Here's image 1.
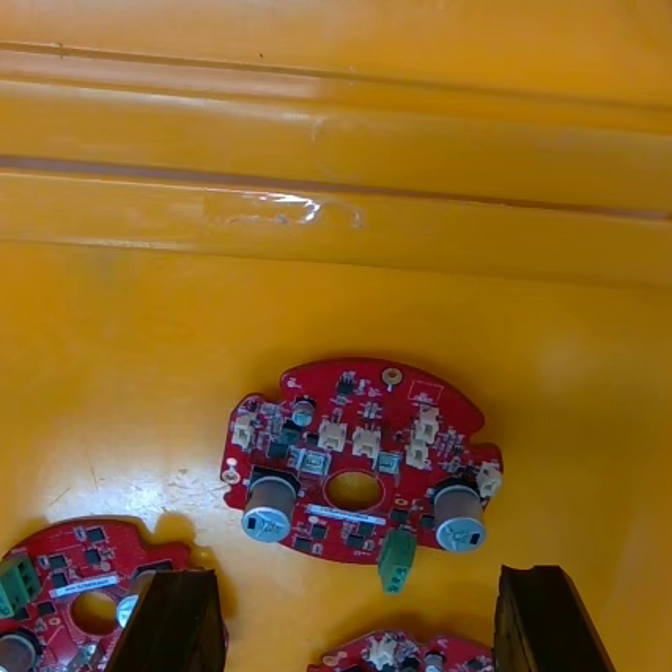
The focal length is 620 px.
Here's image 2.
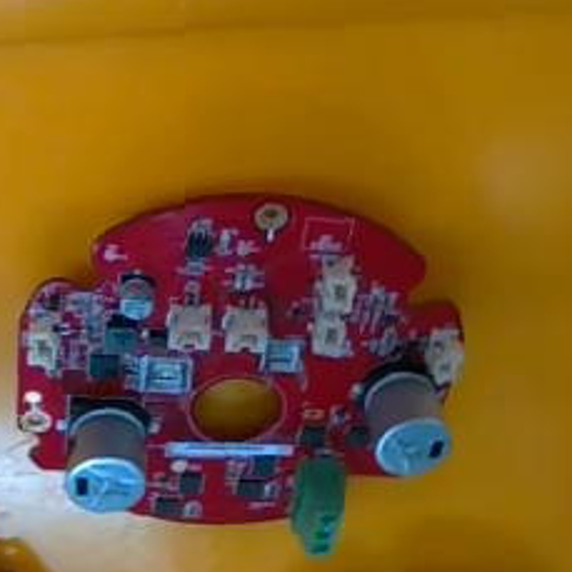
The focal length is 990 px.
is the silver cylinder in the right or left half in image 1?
right
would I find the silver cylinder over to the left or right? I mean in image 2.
right
